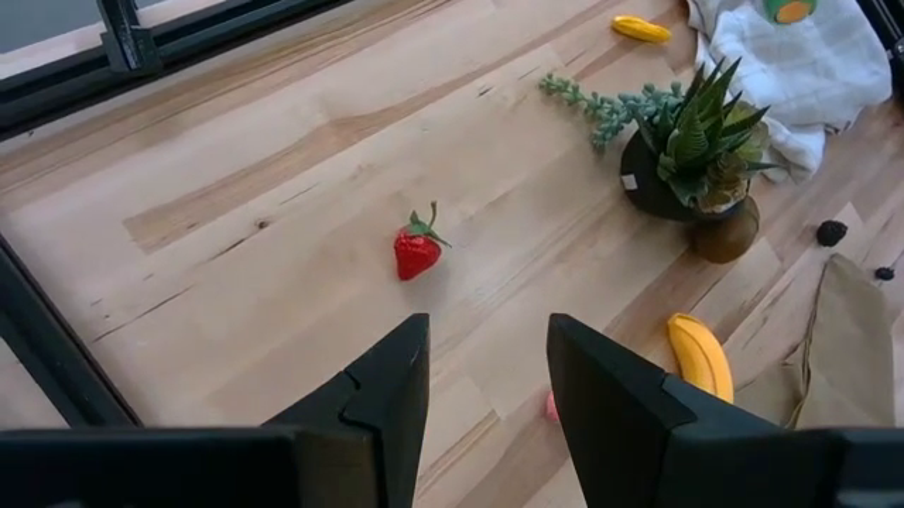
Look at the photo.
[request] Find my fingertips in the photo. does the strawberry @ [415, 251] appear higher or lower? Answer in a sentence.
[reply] In the photo, the strawberry @ [415, 251] appears higher than the fingertips.
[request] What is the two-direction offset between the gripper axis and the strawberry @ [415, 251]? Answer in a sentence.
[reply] The alignment correction needed for the strawberry @ [415, 251] in the tool frame is 37 millimetres left and 44 millimetres down.
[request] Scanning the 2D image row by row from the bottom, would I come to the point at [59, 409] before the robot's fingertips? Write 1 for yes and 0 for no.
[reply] 1.
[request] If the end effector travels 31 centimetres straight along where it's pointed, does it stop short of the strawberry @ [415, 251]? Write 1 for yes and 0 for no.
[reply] 0
